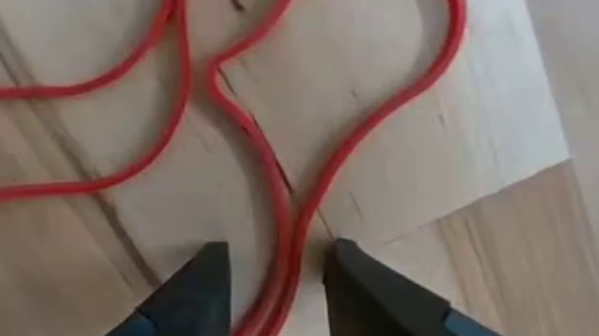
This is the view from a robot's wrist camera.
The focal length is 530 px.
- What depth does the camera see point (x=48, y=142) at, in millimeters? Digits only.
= 92
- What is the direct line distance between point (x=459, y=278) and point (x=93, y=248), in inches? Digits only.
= 3.0
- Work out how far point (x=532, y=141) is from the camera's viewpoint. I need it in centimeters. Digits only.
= 11.3
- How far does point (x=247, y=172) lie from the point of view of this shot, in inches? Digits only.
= 4.0
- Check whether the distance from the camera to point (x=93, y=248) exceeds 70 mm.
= Yes.
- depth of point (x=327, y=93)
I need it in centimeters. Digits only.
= 10.1
